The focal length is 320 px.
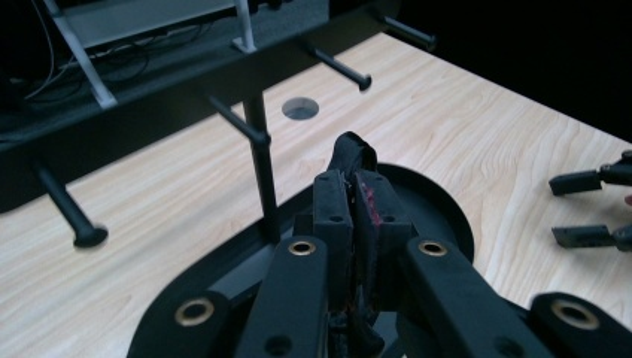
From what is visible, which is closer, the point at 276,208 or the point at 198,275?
the point at 276,208

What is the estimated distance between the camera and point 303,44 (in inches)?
6.64

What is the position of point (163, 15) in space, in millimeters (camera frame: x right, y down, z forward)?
(-653, -698, 1369)

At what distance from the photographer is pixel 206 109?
0.479 ft

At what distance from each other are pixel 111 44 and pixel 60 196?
195.1 centimetres

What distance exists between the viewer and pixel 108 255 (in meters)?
0.29

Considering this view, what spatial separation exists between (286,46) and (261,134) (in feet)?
0.20

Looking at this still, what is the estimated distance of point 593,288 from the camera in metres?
0.28

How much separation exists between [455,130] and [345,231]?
0.38 m

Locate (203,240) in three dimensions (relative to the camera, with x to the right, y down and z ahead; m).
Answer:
(-0.106, 0.058, 0.304)

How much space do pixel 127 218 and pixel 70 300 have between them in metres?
0.08

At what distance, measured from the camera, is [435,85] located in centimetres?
46.6

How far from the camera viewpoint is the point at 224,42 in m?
1.77

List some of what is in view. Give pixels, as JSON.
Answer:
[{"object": "black strap", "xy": [352, 152]}]

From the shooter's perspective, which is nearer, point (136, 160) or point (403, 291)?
point (403, 291)

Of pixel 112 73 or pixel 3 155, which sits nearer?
pixel 3 155

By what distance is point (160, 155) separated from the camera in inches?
14.64

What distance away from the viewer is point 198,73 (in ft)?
0.44
